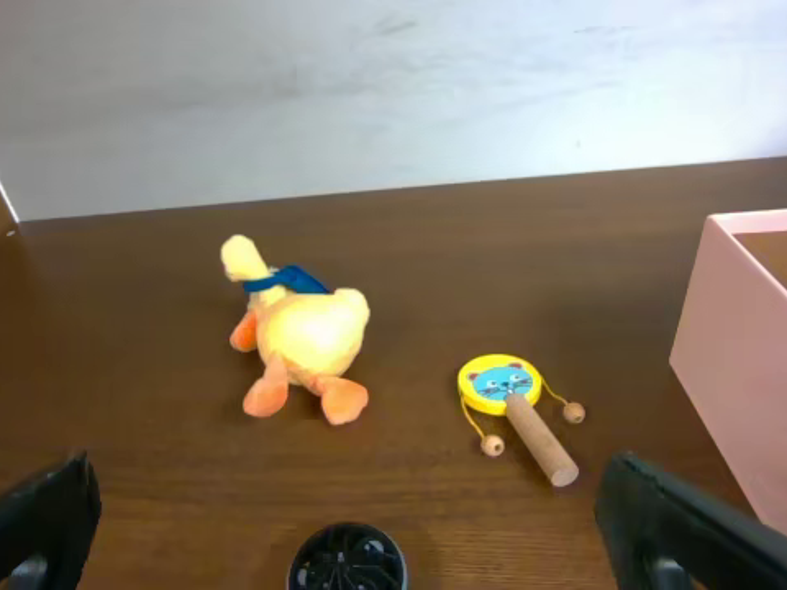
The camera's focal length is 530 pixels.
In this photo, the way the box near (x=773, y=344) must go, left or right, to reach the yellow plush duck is left.
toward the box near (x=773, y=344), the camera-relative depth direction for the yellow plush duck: closer
